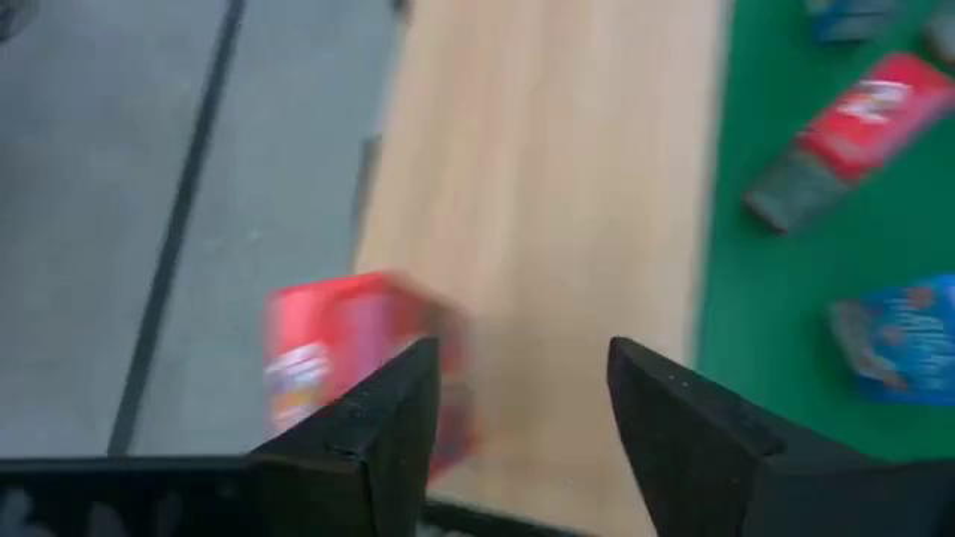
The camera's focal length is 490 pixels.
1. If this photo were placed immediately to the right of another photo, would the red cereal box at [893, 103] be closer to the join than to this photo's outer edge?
no
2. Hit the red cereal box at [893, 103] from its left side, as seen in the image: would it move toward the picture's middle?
no
